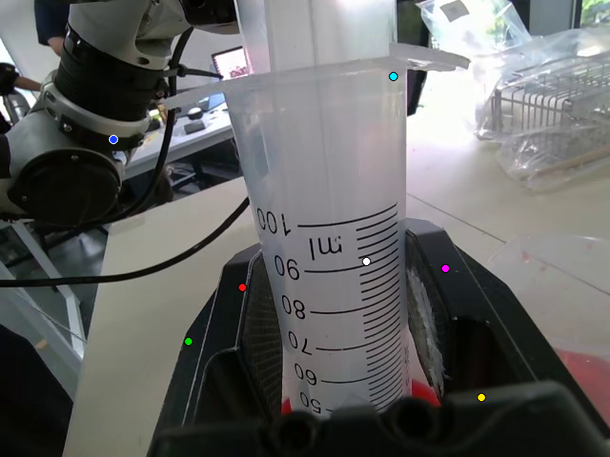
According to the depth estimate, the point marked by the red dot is 2.9 inches from the camera.
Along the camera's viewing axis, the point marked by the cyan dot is 2.7 inches out.
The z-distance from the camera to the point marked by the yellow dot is 2.2 inches.
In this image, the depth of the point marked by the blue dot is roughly 9.4 inches.
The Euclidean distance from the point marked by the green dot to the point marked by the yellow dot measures 1.9 inches.
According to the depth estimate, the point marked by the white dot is 3.0 inches from the camera.
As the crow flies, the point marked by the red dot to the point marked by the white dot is 1.0 inches.
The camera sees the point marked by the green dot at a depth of 2.6 inches.
